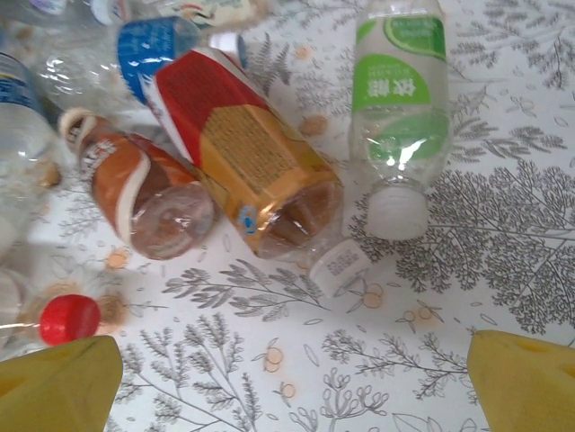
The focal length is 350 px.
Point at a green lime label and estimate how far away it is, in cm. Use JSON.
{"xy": [418, 35], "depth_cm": 21.2}
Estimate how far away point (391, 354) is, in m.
0.194
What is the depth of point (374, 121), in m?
0.196
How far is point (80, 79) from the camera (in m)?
0.272
